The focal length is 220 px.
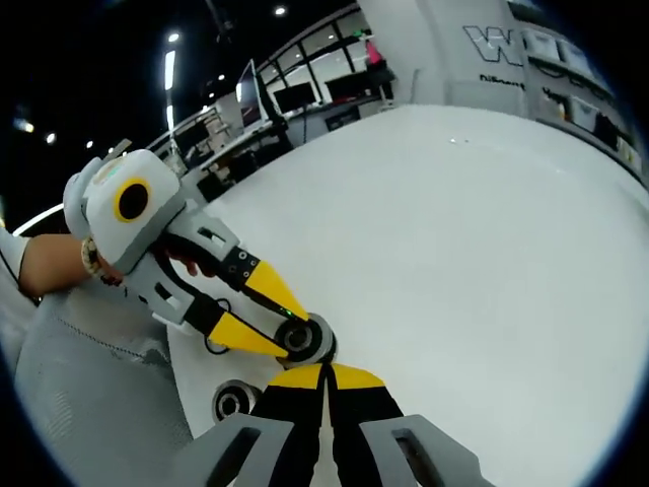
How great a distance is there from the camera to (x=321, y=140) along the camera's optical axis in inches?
23.02

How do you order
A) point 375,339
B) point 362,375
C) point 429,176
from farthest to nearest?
point 429,176
point 375,339
point 362,375

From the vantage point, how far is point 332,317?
156mm

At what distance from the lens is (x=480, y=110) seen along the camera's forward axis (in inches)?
21.50

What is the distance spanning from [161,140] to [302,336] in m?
5.821

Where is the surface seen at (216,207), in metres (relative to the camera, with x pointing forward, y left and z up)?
(0.453, 0.263, 0.121)

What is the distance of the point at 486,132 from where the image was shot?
0.341 m

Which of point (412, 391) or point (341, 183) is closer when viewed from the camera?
point (412, 391)

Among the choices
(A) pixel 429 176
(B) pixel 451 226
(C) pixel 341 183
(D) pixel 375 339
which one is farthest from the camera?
(C) pixel 341 183

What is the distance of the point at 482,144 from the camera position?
0.969 ft

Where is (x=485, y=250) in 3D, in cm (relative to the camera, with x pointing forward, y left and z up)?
(14.7, -13.5, 0.7)

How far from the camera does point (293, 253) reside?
22.5cm

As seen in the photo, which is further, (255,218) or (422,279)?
(255,218)

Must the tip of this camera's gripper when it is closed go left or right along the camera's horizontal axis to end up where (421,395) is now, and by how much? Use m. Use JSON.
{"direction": "right", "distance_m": 0.050}

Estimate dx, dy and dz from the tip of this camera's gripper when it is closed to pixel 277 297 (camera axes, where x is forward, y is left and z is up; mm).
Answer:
(4, 35, 37)

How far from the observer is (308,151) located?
52.6cm

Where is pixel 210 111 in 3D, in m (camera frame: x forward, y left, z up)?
(3.653, 2.783, 3.516)

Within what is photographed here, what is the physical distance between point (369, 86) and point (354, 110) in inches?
16.58

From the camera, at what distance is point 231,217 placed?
364mm

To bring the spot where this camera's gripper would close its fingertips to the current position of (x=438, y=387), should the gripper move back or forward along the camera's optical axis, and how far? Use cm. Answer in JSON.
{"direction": "back", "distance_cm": 3.0}

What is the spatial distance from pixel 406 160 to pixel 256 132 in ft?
1.536

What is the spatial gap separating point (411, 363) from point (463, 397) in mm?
41

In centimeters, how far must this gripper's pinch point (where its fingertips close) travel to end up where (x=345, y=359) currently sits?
0.9

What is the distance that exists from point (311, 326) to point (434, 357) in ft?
0.264

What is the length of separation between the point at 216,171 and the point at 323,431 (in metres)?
3.901

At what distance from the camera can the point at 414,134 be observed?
409mm

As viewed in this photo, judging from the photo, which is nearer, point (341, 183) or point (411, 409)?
point (411, 409)
